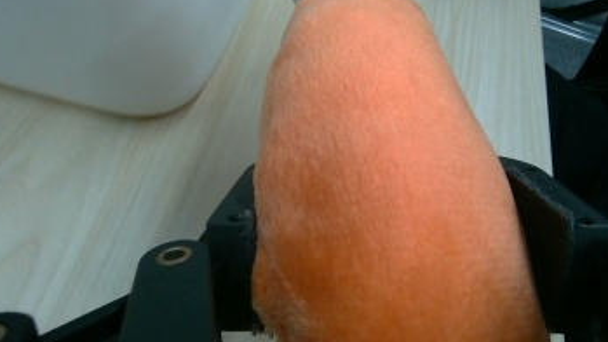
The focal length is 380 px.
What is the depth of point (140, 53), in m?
0.146
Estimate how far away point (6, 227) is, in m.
0.153
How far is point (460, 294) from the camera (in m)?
0.061
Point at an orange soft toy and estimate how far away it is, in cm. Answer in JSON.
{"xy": [391, 280], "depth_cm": 6.1}
